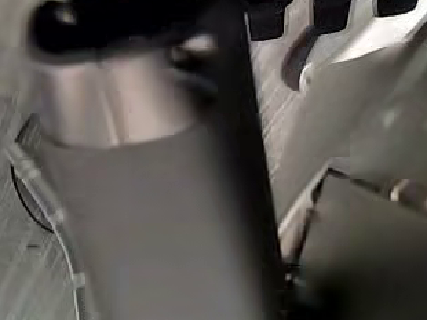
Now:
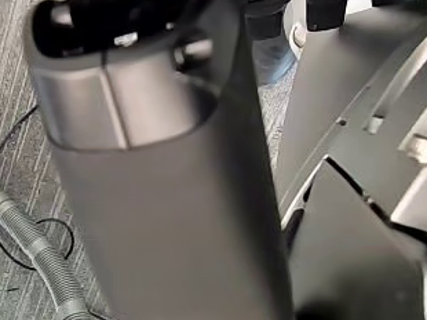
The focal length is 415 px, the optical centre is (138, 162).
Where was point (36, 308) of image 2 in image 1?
[52, 266]
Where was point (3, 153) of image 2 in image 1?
[35, 121]
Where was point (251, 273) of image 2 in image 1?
on the gripper
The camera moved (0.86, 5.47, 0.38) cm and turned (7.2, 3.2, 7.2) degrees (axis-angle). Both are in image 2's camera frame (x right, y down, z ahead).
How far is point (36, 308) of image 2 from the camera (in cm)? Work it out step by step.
Same point in image 1: (52, 266)
Lens distortion: small
Without the rotation = (52, 266) rotated by (-7.2, -3.2, -7.2) degrees = (41, 337)
Parallax in y = 337 − 308 = 29 px
Pixels from centre = 337 − 162 = 175 px
Depth = (focal length × move down − pixels from centre × move ahead) / parallax = (415 × 5.47 − 175 × 0.38) / 29 = (2270.05 − 66.5) / 29 = 2203.55 / 29 = 76.0 cm
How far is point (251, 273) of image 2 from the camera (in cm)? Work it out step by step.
Same point in image 1: it moves with the camera, so can't triangulate
Depth by eye ≈ 5.4 cm
